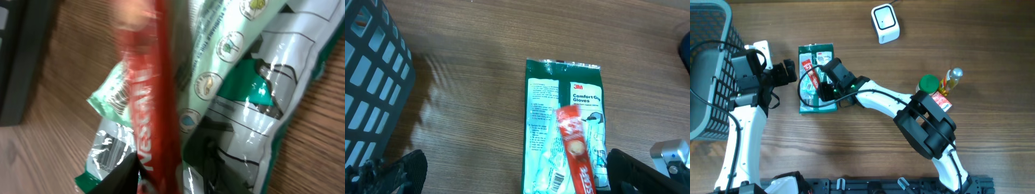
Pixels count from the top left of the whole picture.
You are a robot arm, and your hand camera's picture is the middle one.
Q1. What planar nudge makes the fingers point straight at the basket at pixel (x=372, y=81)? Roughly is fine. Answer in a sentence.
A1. 0.14 meters to the left and 0.01 meters up should do it.

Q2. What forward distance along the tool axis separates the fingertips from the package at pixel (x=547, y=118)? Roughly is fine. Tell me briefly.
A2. It's 0.15 meters.

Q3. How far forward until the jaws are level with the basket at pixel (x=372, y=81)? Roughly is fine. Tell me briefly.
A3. Something like 0.09 meters.

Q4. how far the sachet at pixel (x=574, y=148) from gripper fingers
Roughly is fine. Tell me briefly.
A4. It measures 0.15 meters.

